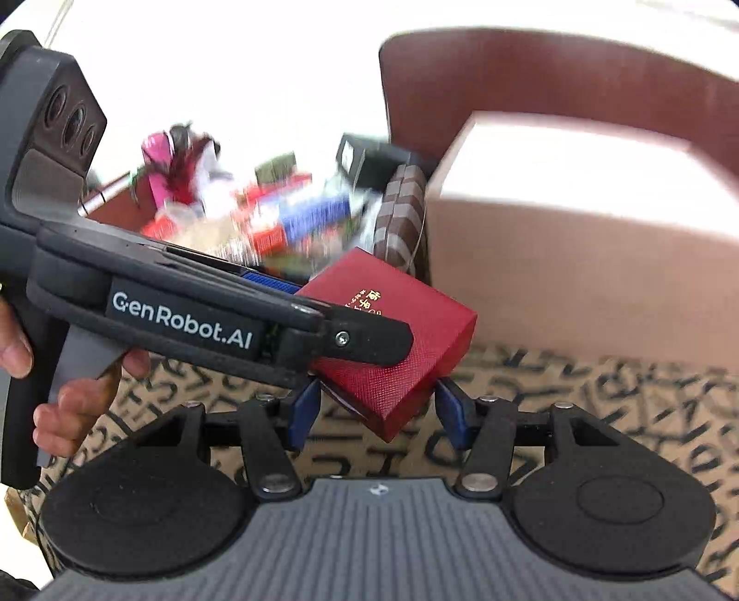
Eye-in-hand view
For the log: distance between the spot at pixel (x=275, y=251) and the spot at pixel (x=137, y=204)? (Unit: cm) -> I'd say 55.8 cm.
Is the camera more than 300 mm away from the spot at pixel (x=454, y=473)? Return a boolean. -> False
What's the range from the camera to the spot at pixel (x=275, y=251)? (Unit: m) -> Close to 0.257 m.
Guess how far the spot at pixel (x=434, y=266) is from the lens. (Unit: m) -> 0.215 m from the camera.
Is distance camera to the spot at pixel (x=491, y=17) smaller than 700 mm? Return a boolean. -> True
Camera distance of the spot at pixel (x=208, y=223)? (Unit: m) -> Depth: 0.333 m.
